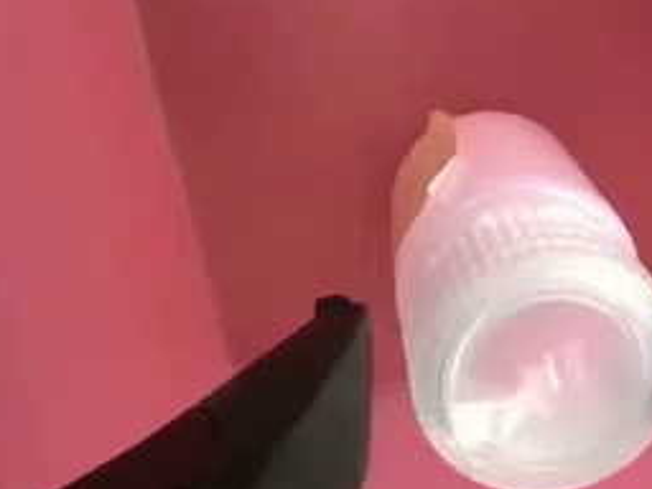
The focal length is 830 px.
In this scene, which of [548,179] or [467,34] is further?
[467,34]

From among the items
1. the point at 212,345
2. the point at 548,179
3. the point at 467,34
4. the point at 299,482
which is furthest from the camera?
the point at 212,345

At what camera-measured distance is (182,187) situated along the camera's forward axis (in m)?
0.152

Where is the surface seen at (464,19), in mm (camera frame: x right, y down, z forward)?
(24, -39, 138)

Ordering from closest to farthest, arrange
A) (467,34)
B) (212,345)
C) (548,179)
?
(548,179)
(467,34)
(212,345)

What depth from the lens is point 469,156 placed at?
121 mm

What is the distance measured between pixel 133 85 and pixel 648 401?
0.096 meters

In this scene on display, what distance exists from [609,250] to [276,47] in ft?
0.237

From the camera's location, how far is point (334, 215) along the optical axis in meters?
0.152

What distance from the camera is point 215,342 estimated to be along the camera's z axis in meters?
0.162

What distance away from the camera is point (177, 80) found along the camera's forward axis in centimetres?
14.6

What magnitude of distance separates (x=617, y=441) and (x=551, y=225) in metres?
0.027

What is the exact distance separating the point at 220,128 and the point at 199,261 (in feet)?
0.082

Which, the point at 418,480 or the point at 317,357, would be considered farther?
the point at 418,480

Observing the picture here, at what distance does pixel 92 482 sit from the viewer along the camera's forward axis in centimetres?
6.8

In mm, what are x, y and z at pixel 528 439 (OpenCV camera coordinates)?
(24, 23, 96)

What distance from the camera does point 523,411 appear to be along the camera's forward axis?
0.313 ft

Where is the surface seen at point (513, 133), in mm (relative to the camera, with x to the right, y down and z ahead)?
(31, -18, 131)

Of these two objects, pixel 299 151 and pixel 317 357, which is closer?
pixel 317 357

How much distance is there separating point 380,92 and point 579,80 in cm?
3.5

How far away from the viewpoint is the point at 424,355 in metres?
0.097

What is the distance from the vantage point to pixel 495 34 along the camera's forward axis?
0.455 ft

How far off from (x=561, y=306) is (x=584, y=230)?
0.45 inches
